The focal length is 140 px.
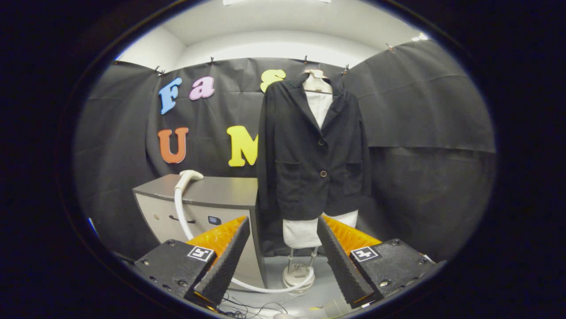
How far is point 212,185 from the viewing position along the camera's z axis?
1.688 feet

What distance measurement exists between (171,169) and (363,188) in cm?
124.7

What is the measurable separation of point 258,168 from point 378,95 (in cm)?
80.4

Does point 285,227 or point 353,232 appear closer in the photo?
point 353,232

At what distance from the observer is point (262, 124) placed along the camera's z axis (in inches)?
19.07

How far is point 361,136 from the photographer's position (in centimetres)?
52.7

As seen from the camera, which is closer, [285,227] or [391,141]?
[285,227]

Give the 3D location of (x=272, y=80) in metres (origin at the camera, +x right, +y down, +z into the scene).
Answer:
(-0.103, -0.664, 0.850)

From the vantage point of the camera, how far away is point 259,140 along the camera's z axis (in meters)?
0.491

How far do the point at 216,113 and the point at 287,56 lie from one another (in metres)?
0.784

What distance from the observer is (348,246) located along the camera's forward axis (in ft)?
0.274

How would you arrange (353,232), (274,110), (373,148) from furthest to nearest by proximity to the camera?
(373,148) > (274,110) > (353,232)

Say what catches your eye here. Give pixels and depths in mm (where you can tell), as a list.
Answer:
- mannequin stand (297, 271)
- grey cabinet (212, 195): 413 mm
- black cloth wall (420, 124)
- white hose (181, 212): 287 mm
- black jacket (309, 155): 470 mm
- white mannequin (319, 99): 481 mm

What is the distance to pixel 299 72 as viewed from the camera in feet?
2.925

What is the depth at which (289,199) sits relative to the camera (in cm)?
46.4

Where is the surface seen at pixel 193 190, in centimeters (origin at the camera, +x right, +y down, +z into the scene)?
(-34.2, 11.9, 43.2)

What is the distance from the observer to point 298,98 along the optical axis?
17.74 inches

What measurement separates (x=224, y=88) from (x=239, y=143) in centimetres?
47.7
